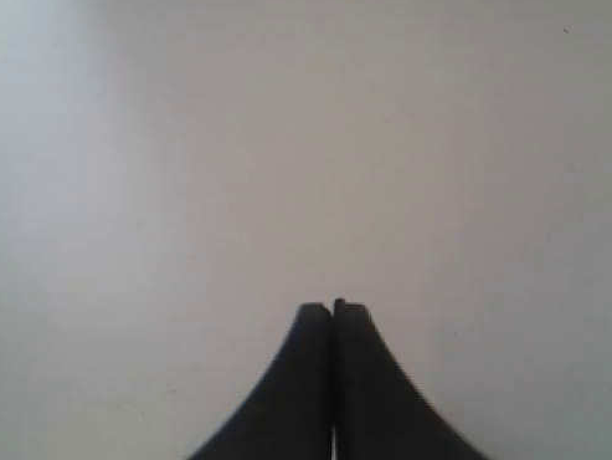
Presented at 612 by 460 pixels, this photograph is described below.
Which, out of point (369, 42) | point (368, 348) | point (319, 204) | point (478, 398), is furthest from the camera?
point (369, 42)

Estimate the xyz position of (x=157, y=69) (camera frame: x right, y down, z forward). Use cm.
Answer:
(-8.9, -9.6, 36.1)

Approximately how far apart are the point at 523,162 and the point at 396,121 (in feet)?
0.23

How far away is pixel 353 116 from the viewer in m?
0.33

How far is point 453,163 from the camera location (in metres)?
0.30

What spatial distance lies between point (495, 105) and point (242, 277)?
6.71 inches

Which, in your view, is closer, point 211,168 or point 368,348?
point 368,348

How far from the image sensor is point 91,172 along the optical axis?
0.31 m

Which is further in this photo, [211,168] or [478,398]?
[211,168]

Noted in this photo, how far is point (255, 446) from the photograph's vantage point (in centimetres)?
7.3

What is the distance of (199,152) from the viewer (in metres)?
0.32

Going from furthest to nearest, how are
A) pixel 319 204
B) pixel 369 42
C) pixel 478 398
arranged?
pixel 369 42 → pixel 319 204 → pixel 478 398

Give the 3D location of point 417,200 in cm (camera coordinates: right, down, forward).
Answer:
(5.3, -1.4, 28.8)

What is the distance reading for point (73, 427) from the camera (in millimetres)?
233

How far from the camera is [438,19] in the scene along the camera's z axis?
15.11 inches

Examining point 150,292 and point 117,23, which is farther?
point 117,23

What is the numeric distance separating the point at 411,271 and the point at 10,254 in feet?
0.58

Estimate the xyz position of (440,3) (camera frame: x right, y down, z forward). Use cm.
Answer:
(8.9, -15.1, 39.6)

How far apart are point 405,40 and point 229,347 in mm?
225

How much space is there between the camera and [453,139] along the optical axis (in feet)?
1.03

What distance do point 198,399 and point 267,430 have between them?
167 mm

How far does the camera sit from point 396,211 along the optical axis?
0.28m

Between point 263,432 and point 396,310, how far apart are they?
0.18 meters
